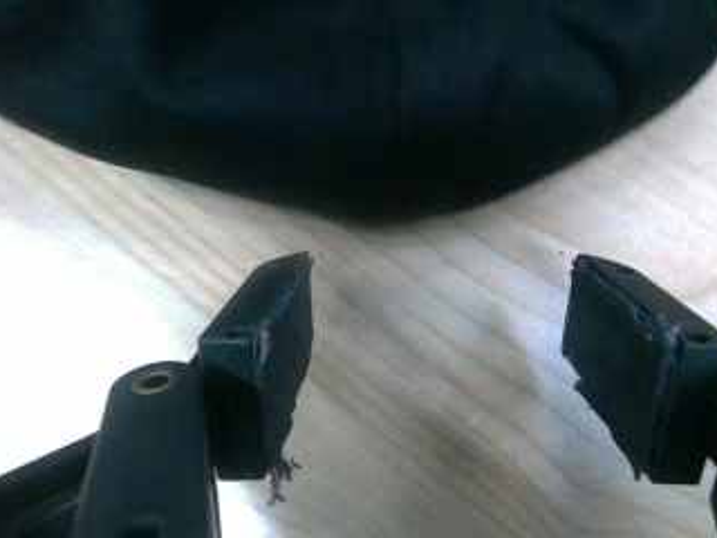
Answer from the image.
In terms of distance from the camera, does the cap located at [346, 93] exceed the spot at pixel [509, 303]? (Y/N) N
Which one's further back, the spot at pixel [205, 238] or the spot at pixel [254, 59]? the spot at pixel [205, 238]
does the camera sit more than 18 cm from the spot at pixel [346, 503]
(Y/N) N
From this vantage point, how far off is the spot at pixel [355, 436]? 12.1 cm
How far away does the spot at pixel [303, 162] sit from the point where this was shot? 9.3 cm
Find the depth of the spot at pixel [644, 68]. 10.0 cm
